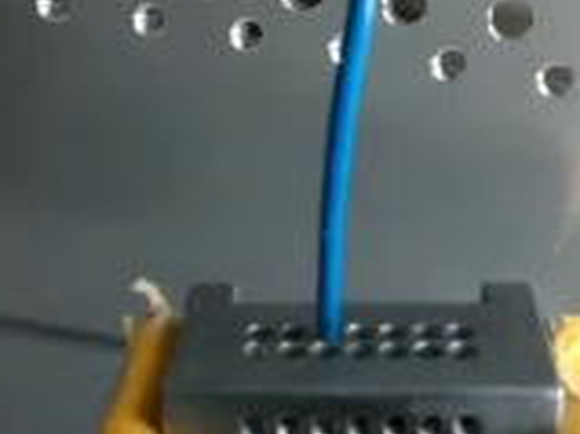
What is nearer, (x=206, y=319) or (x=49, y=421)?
(x=206, y=319)

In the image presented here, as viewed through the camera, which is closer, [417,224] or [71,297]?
[417,224]

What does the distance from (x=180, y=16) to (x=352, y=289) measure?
2.53 inches

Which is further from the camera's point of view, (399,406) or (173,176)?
(173,176)

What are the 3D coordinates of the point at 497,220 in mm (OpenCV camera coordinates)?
(41, 1, 212)

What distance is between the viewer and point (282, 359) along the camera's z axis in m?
0.116

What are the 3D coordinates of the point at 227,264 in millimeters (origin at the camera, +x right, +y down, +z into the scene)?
(-13, 10, 227)

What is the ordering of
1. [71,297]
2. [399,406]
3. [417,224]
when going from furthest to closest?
[71,297] → [417,224] → [399,406]

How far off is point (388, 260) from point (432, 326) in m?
0.100

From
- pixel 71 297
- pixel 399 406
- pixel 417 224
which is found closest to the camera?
pixel 399 406

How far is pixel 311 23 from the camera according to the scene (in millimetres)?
211

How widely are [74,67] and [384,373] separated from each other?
5.19 inches

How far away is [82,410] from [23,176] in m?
0.053

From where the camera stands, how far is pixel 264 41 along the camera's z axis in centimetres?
21.4

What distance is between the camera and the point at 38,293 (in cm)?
23.8

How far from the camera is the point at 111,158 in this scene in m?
0.227

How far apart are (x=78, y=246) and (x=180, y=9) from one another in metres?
0.055

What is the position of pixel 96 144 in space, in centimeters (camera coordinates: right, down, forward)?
(-4.0, -1.5, 22.7)

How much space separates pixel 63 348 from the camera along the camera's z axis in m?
0.240

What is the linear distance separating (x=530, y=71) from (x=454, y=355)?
0.101m

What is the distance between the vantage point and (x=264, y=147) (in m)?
0.219

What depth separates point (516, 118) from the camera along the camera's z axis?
0.207m

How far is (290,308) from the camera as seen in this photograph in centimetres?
12.4
